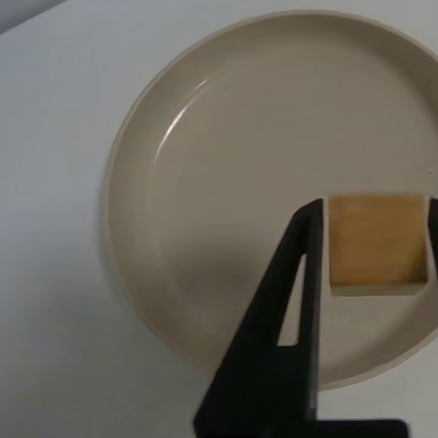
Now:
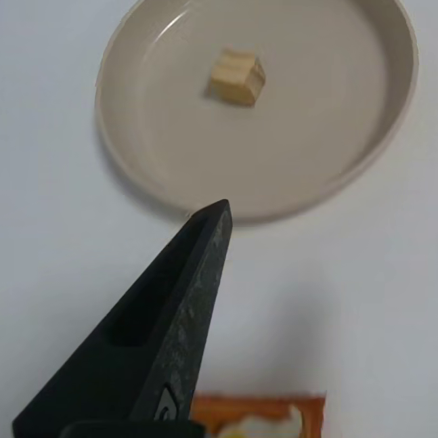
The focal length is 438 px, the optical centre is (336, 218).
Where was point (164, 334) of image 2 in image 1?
on the gripper
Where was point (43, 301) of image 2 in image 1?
out of view
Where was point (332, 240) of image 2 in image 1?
[394, 393]
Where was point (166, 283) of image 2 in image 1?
on the gripper
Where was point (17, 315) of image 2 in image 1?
out of view
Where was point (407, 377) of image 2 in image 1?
out of view
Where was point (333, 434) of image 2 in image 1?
out of view
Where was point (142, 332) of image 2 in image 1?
on the gripper
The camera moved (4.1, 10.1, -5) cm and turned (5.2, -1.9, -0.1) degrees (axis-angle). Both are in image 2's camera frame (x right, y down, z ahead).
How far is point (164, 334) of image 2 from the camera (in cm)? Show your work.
In image 1: it moves with the camera, so can't triangulate
Estimated depth ≈ 7.5 cm
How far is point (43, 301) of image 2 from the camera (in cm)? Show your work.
In image 1: out of view, so can't triangulate
Estimated depth ≈ 28.2 cm
